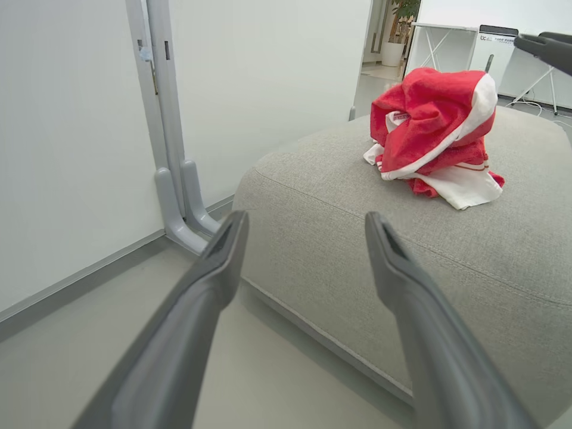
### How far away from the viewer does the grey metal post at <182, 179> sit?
Approximately 69.1cm

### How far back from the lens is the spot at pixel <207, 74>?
Approximately 64.1cm

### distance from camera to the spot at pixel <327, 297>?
Approximately 41.3cm

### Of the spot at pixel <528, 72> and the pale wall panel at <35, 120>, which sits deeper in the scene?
The spot at pixel <528, 72>

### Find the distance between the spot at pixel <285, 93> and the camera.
Approximately 88.1cm

